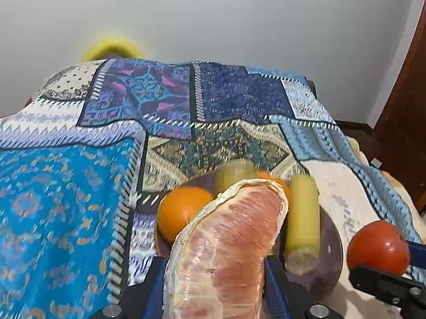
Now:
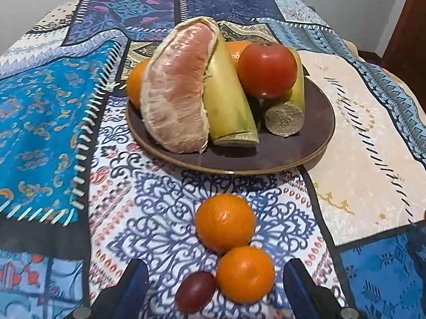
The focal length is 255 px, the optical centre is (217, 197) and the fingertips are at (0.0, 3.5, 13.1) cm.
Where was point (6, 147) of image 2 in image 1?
[28, 253]
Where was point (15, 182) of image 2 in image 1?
[46, 303]
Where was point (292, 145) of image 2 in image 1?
[306, 285]
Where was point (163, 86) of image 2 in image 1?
[210, 259]
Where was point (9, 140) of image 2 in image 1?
[31, 247]
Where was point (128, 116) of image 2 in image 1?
[157, 246]
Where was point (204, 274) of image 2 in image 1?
out of view
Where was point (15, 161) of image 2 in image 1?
[43, 280]
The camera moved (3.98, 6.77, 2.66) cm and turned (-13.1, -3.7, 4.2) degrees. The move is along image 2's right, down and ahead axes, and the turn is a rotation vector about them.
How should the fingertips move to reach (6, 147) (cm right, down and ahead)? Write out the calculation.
Same point in image 1: (28, 253)
Lens distortion: too large to triangulate
Depth ≈ 17.1 cm
Right of the camera ≈ -19.3 cm
Down from the camera ≈ -4.6 cm
Offset = (right, down, depth) - fingertips = (-19.3, -4.6, 17.1) - (0.0, 3.5, 13.1) = (-19.3, -8.1, 4.0) cm
Would the fingertips close on that exact spot? no
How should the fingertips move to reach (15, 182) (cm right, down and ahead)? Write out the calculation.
Same point in image 1: (46, 303)
Lens distortion: too large to triangulate
Depth ≈ 15.8 cm
Right of the camera ≈ -16.2 cm
Down from the camera ≈ -1.2 cm
Offset = (right, down, depth) - fingertips = (-16.2, -1.2, 15.8) - (0.0, 3.5, 13.1) = (-16.2, -4.7, 2.7) cm
Would the fingertips close on that exact spot? no
